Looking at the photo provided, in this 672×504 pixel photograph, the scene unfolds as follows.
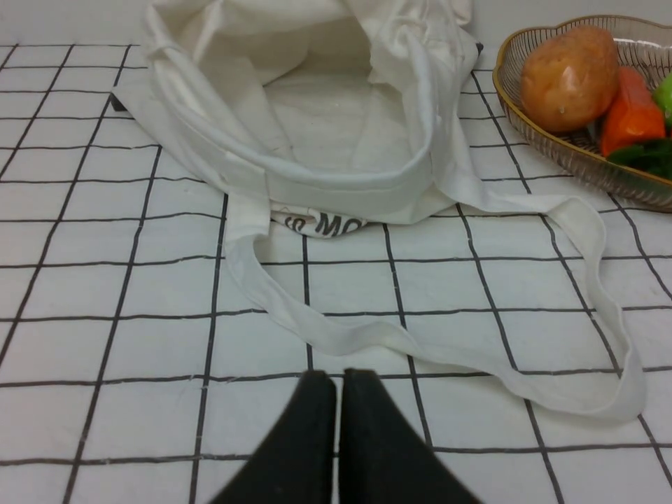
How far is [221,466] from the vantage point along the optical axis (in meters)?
0.254

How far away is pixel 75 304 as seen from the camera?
0.318 m

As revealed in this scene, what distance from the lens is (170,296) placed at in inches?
12.77

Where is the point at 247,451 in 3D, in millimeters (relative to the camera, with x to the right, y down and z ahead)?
(-37, 83, 260)

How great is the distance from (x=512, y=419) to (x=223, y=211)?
0.201 meters

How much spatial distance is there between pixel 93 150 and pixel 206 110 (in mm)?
117

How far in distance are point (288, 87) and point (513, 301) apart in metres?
0.254

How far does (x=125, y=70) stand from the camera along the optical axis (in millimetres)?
513

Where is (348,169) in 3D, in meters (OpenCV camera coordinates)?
(0.008, -0.053, 0.406)

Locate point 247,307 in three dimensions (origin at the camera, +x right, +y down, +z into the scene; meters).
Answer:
(-0.045, 0.028, 0.320)

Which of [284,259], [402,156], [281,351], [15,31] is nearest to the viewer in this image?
[281,351]

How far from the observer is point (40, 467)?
251 millimetres

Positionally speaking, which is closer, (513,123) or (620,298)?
(620,298)

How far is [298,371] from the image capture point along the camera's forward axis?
11.46 inches

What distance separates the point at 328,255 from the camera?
353mm

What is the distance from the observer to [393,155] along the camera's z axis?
41.1 cm

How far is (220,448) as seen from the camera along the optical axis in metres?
0.260

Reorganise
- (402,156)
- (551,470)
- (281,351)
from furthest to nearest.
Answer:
(402,156) → (281,351) → (551,470)

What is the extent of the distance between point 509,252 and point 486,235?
18mm

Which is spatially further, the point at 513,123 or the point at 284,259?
the point at 513,123

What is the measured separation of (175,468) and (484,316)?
16.5 cm

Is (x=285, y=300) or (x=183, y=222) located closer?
(x=285, y=300)

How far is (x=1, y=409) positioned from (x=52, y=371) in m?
0.026
